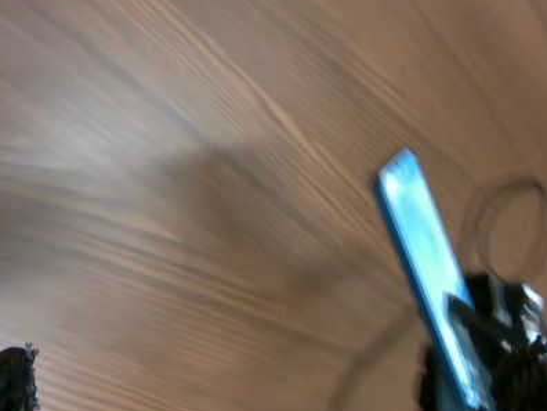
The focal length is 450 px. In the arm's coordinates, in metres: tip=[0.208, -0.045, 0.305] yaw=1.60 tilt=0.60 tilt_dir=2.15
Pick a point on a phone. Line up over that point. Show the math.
Phone: pixel (412, 219)
Spot straight below the gripper: (58, 200)
Gap right in the image ≈ 0.174 m
Gap up in the image ≈ 0.004 m
Image right, in the arm's axes = (cos(yaw), sin(yaw)) = (cos(1.60), sin(1.60)) = (-0.029, 1.000)
Image up, in the arm's axes = (-sin(yaw), cos(yaw)) = (-1.000, -0.029)
Move = gap right · image right + gap up · image up = 0.174 · (-0.029, 1.000) + 0.004 · (-1.000, -0.029) = (-0.009, 0.174) m
Goal = tip + move = (0.208, -0.045) + (-0.009, 0.174) = (0.199, 0.129) m
Distance to move = √((-0.009)² + 0.174²) = 0.174 m
Lined up before the move (within 0.02 m)? 0.174 ≥ 0.02, so no
